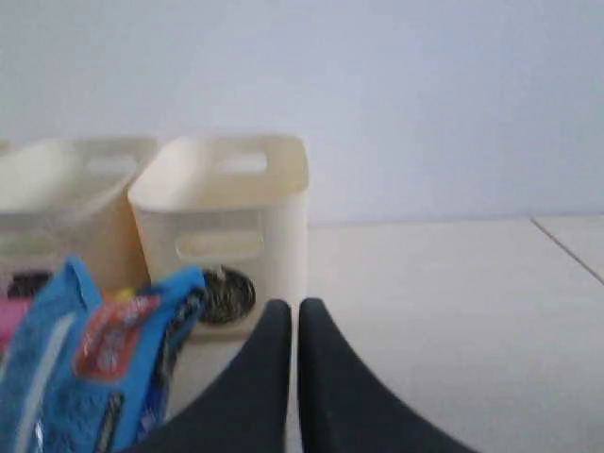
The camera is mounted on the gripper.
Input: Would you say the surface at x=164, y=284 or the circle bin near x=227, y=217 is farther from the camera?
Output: In terms of distance to the camera, between the surface at x=164, y=284 and the circle bin near x=227, y=217 the larger belongs to the circle bin near x=227, y=217.
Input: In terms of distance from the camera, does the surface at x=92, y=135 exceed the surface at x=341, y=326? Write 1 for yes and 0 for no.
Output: 1
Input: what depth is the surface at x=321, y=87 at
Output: The distance between the lens and the surface at x=321, y=87 is 0.636 meters.
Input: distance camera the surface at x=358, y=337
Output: Seen from the camera, the surface at x=358, y=337 lies at a depth of 0.479 meters.
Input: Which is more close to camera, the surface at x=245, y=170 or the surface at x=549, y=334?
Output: Out of the surface at x=245, y=170 and the surface at x=549, y=334, closest to the camera is the surface at x=549, y=334.
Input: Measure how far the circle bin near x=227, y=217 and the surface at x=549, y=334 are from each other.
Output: Between the circle bin near x=227, y=217 and the surface at x=549, y=334, the distance is 0.342 meters.
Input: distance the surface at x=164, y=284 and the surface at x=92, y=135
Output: From the surface at x=164, y=284 to the surface at x=92, y=135 it is 0.387 meters.
